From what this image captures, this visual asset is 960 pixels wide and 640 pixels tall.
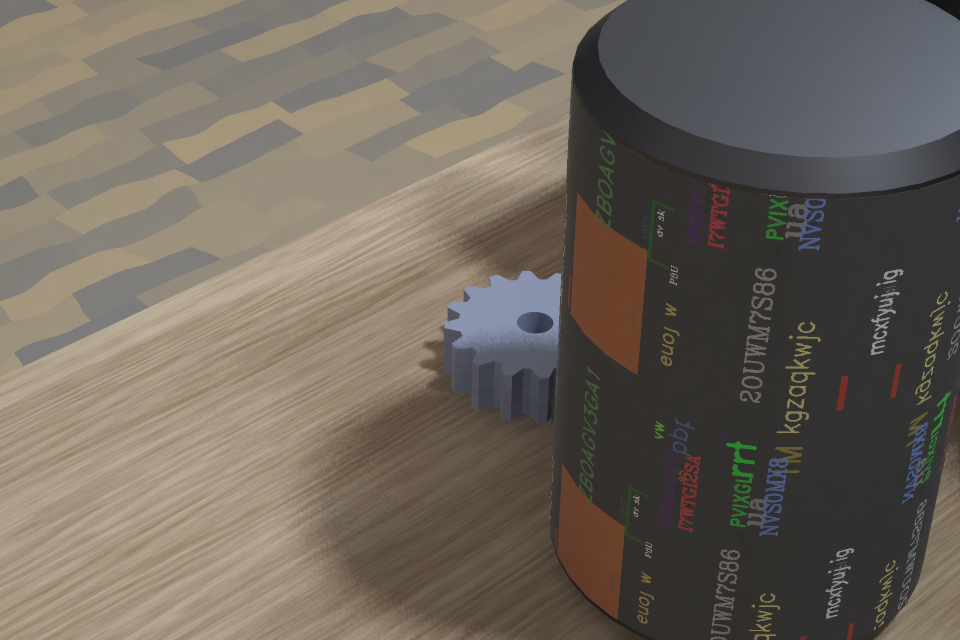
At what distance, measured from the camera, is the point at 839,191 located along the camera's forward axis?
298mm

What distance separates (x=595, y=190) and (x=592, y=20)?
1.972 metres

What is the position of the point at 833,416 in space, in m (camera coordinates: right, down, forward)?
(0.059, 0.016, 0.324)

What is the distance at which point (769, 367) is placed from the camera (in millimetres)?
318

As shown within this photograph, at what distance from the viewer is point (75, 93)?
6.906 feet

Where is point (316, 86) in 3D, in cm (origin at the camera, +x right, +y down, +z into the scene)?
(-17.9, -25.5, 212.6)

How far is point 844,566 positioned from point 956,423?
87mm

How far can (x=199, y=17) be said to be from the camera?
7.390 ft

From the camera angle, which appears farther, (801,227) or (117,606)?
(117,606)

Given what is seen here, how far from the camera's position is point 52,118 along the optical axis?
6.762ft

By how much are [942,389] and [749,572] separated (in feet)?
0.153

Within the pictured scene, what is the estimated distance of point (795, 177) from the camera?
298 mm

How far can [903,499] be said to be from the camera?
34.6 centimetres

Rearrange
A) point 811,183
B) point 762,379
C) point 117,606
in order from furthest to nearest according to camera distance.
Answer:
point 117,606, point 762,379, point 811,183

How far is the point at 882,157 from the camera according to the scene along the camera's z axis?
29.9 cm

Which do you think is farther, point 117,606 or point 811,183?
point 117,606

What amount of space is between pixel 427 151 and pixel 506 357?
161.4 centimetres
